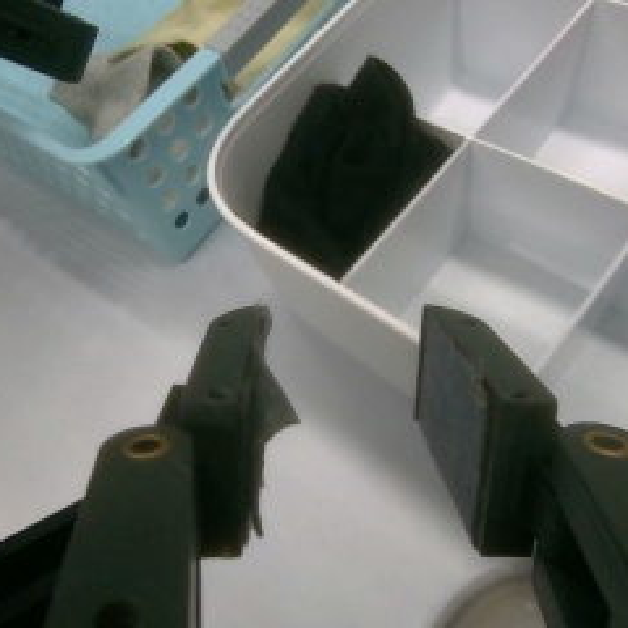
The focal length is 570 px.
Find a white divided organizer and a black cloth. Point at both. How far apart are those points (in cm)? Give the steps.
White divided organizer: at (624, 223), depth ≈ 18.3 cm
Black cloth: at (362, 158), depth ≈ 19.0 cm
Difference in the image plane ≈ 8.7 cm
Depth difference = 19.0 - 18.3 = 0.7 cm
Straight-line distance = √(difference in the image plane² + depth difference²) = √(8.7² + 0.7²) = 8.7 cm
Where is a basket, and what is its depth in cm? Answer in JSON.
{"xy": [134, 174], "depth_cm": 22.0}
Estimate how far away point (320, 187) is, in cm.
19.8
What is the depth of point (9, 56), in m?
0.209
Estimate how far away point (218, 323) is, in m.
0.098
